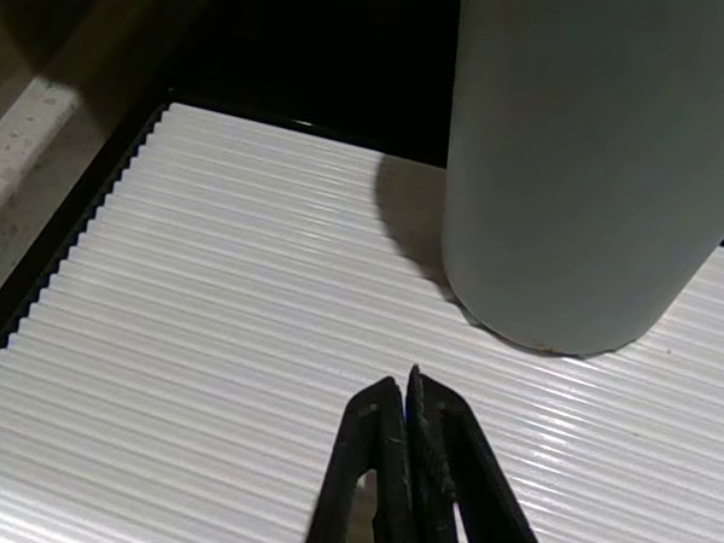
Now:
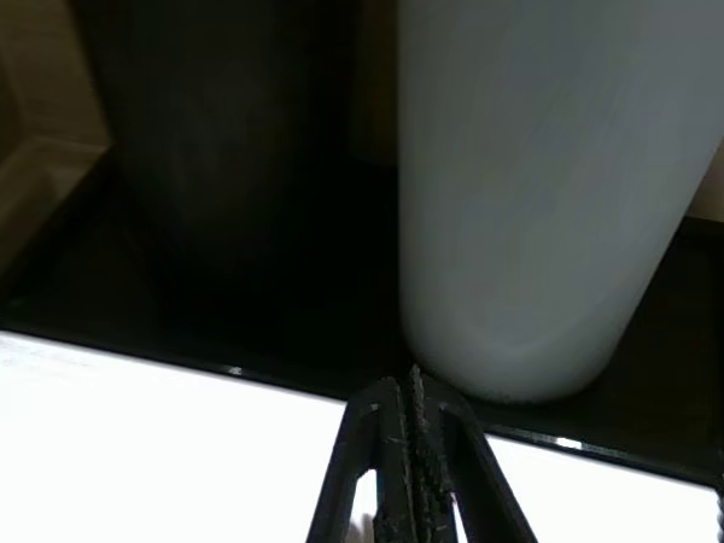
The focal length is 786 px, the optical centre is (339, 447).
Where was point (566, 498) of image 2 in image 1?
[708, 280]
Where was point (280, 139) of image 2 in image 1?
out of view
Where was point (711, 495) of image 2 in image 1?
out of view
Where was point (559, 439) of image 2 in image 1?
hidden
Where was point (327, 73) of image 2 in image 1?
out of view
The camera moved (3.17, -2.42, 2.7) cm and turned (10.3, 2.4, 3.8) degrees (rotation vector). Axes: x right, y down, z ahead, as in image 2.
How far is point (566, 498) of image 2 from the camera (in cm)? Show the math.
Same point in image 1: (708, 280)
Lens distortion: small
With the camera's turn undone = (708, 280) rotated by (-10.3, -2.4, -3.8) degrees = (654, 403)
Shift in y = 403 - 498 = -95 px
Pixels from centre = 403 - 447 = -44 px
Depth = (focal length * move down - pixels from centre * move ahead) / shift = (786 * (-2.42) - (-44) * 2.7) / (-95) = (-1902.12 - (-118.8)) / (-95) = -1783.32 / (-95) = 18.8 cm
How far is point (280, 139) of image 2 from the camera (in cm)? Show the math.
Same point in image 1: out of view, so can't triangulate
Depth by eye ~ 19.3 cm
